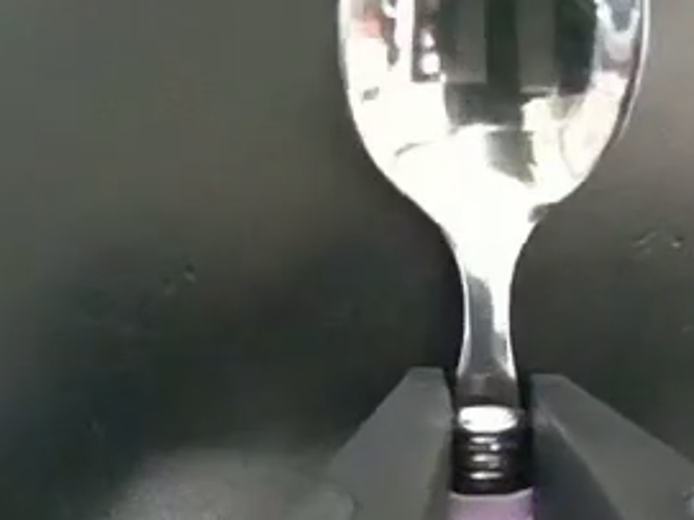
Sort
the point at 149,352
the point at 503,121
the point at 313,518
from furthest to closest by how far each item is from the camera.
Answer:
the point at 149,352
the point at 503,121
the point at 313,518

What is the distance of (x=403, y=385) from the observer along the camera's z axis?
0.10 metres

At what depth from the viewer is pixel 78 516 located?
4.46 inches

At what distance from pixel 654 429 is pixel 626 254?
2.4 centimetres

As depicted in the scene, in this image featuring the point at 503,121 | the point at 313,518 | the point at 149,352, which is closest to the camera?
the point at 313,518

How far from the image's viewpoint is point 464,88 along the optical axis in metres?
0.09

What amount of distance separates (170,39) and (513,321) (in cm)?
5.6

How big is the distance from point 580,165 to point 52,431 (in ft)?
0.25

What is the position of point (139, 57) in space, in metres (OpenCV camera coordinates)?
(-0.026, -0.025, 0.106)

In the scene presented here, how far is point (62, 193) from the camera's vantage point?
0.11 metres

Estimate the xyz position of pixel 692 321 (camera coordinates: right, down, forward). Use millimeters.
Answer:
(45, 8, 104)

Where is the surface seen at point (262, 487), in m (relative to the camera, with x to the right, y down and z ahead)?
(-0.011, 0.030, 0.111)

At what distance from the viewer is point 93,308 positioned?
0.361ft

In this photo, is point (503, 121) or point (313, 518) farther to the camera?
point (503, 121)

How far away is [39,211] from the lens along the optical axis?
0.11 m

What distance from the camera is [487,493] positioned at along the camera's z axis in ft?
0.29

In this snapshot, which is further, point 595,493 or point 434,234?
point 434,234

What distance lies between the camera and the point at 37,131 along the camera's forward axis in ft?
0.35

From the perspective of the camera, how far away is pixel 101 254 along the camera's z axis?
109 millimetres

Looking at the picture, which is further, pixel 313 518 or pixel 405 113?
pixel 405 113

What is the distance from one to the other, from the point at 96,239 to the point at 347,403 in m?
0.04

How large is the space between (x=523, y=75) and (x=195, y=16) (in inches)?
1.66
